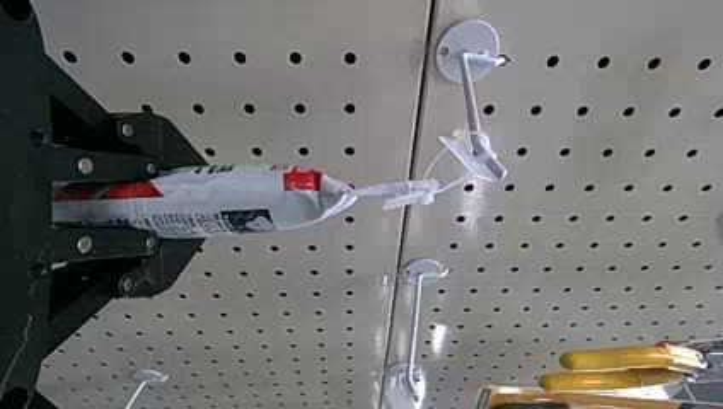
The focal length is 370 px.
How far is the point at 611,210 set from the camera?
0.892 feet

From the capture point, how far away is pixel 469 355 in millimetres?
404

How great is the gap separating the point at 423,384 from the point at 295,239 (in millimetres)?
284

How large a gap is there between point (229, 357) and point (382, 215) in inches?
9.83

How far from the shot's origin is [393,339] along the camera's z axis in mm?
380

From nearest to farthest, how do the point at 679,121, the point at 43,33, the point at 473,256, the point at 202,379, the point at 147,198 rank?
1. the point at 147,198
2. the point at 43,33
3. the point at 679,121
4. the point at 473,256
5. the point at 202,379

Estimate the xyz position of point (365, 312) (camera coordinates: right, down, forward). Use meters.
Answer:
(0.004, 0.103, 0.346)

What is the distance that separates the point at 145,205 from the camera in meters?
0.112

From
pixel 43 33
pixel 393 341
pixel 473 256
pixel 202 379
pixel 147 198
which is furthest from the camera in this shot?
pixel 202 379

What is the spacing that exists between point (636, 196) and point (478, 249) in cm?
11.8

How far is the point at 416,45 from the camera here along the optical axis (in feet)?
0.633

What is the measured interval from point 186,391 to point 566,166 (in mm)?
469

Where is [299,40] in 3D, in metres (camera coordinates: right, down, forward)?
(-0.032, -0.084, 0.190)

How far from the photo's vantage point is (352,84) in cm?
20.5

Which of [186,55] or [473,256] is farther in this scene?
[473,256]

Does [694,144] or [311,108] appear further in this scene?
[694,144]

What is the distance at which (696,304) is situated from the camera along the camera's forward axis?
13.72 inches

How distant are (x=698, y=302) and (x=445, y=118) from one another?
332mm

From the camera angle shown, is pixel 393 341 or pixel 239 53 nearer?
pixel 239 53

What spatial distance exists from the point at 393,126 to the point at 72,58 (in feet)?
0.579

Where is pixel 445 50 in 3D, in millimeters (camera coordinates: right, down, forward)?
(44, -81, 193)

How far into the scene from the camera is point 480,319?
35.9 centimetres

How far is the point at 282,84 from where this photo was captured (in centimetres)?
20.4
